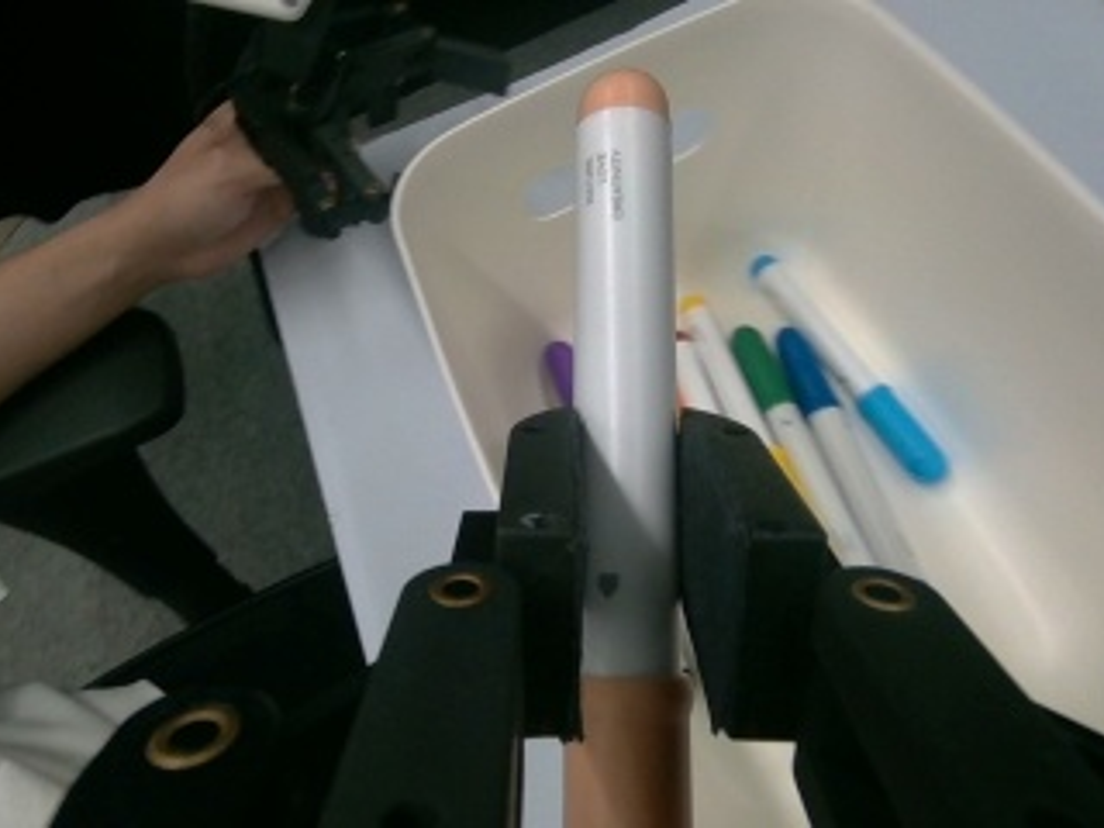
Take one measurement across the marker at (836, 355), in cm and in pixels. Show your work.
Actual size ≈ 13.2 cm
Edges: (755, 258), (938, 478)
Apparent size = √((938 − 755)² + (478 − 258)²) = 286 px
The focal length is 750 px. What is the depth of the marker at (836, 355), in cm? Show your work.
Distance = focal length × actual size ÷ apparent size = 750 × 13.2 ÷ 286 = 34.6 cm
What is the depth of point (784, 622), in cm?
7.2
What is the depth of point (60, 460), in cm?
37.9
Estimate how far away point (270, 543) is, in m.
1.131
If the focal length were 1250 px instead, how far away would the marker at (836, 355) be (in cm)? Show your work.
Distance = focal length × actual size ÷ apparent size = 1250 × 13.2 ÷ 286 = 57.7 cm
